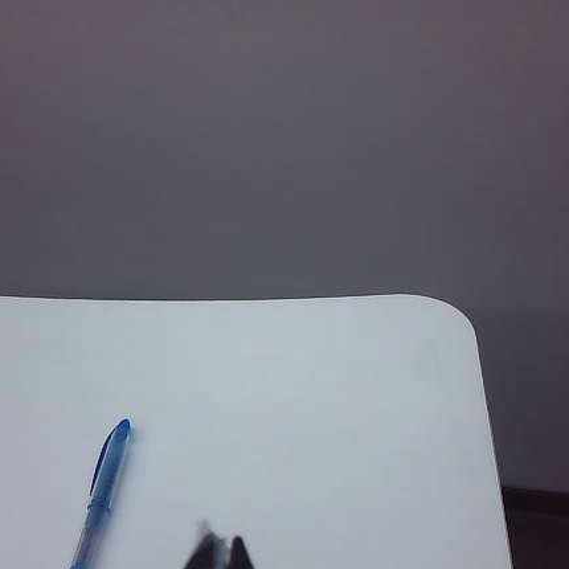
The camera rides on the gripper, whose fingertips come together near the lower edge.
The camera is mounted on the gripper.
<question>Given the gripper's current pointing direction, how far ahead of the fingertips is the pen? In m, please.</question>
<answer>roughly 0.190 m</answer>
<question>Is the pen on the gripper's right or left side?</question>
<answer>left</answer>
